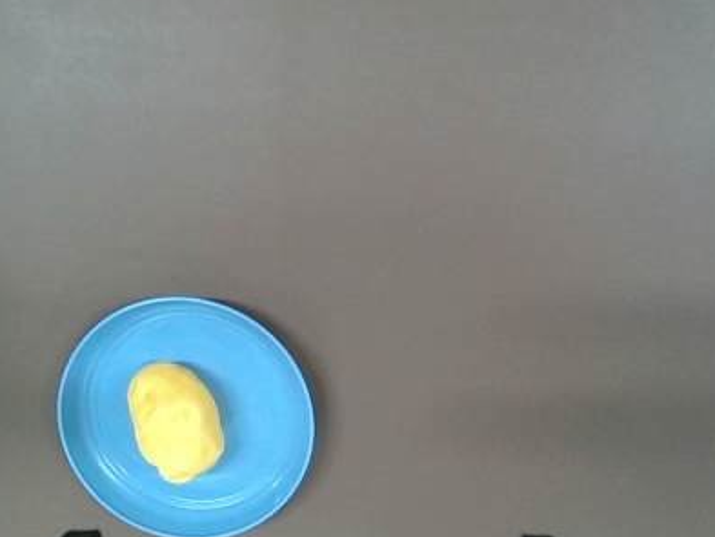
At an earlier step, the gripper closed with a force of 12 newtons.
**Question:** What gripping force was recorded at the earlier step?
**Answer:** 12 newtons

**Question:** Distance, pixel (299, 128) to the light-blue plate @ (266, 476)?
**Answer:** about 27.0 centimetres

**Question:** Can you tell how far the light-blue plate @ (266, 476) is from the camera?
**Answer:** about 55.3 centimetres

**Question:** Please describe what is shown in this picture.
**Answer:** The picture shows a round blue plate holding a smooth yellow lump, resting on a plain greyish-brown surface.

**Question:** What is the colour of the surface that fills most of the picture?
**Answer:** The surface is greyish-brown.

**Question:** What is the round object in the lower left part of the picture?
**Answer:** It is a plate.

